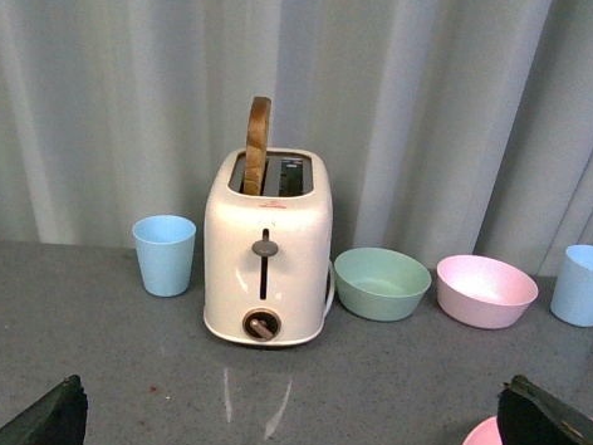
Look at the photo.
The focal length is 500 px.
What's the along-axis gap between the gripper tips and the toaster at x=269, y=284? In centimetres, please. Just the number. 36
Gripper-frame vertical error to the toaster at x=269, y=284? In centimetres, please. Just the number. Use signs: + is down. 18
